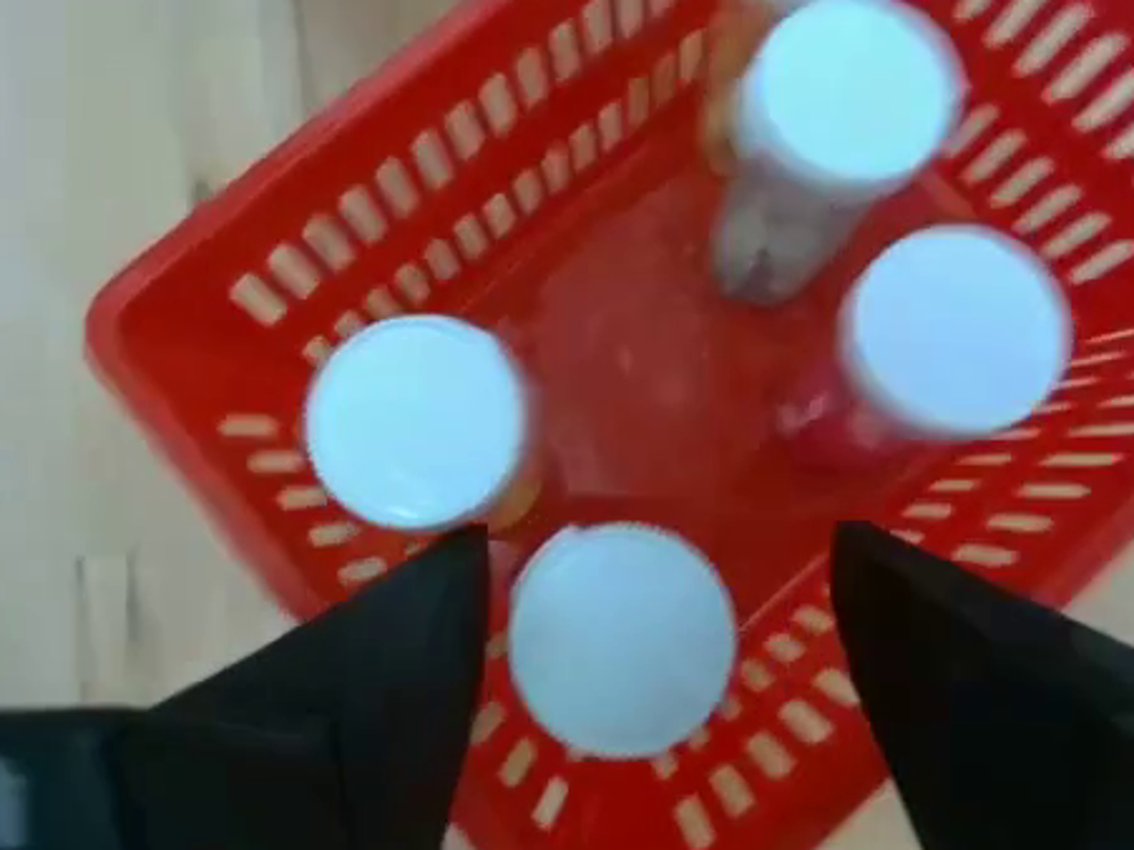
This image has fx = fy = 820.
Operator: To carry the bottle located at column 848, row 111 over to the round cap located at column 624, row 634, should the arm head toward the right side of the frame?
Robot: no
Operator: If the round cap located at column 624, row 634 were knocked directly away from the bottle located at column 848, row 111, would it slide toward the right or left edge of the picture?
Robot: left
